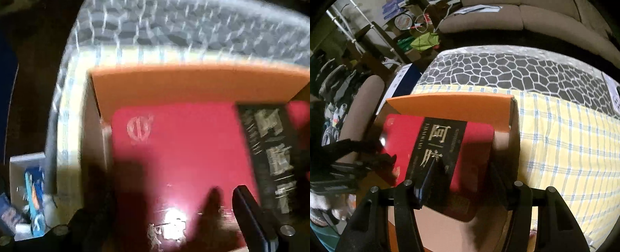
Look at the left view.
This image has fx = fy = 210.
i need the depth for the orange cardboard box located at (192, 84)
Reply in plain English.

The depth is 6.8 inches.

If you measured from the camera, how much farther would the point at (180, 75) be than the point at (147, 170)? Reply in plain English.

Depth difference is 0.9 inches.

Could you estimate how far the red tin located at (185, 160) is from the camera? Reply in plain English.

The depth is 5.6 inches.

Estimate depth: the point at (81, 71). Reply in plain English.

Approximately 9.7 inches.

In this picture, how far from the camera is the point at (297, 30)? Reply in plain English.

Approximately 14.5 inches.

